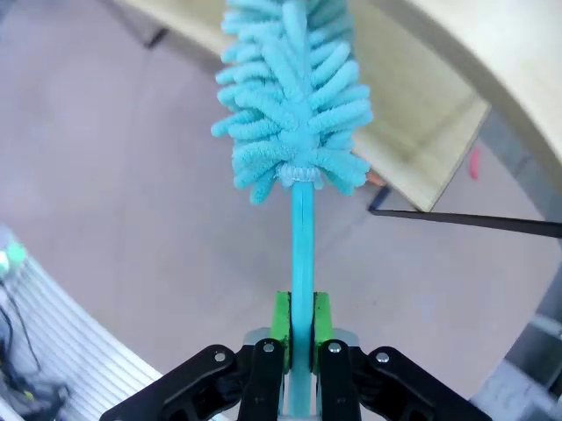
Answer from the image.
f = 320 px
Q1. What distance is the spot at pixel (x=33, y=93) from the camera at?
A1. 39.7 cm

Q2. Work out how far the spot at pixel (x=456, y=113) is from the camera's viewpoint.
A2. 25.5 cm

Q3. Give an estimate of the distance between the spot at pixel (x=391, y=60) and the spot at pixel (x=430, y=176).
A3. 11.1 cm

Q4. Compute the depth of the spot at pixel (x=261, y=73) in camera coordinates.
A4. 12.1 cm

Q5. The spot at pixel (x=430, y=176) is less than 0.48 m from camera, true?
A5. yes

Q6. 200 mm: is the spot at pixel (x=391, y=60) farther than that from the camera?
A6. yes

